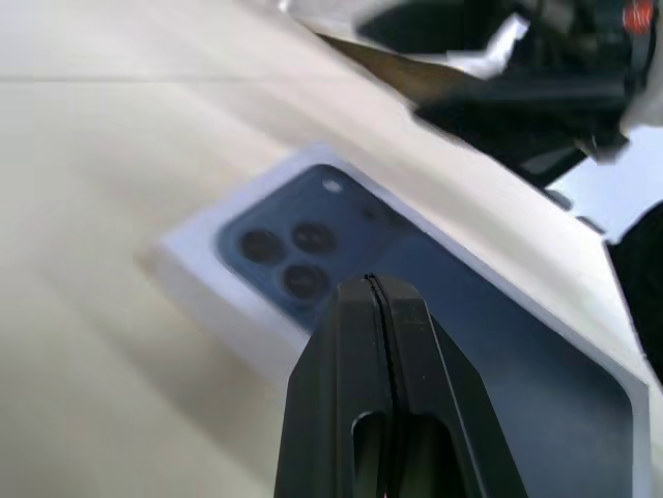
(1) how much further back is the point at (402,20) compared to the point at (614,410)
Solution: 1.5 inches
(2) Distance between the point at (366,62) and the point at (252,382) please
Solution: 21.1 inches
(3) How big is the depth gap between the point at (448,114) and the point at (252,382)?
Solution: 1.4 inches
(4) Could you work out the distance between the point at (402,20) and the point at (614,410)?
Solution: 7.4 inches
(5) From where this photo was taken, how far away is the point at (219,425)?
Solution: 4.3 inches
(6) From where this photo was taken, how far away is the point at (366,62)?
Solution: 22.0 inches
